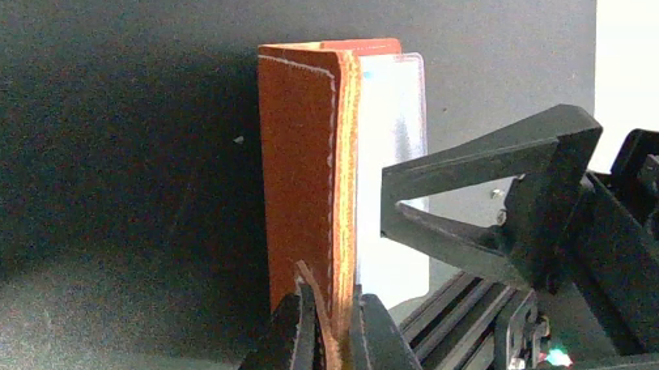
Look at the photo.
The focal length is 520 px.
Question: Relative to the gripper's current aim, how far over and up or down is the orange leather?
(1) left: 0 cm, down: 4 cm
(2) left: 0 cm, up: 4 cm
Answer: 2

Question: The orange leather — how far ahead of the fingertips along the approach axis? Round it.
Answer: 2 cm.

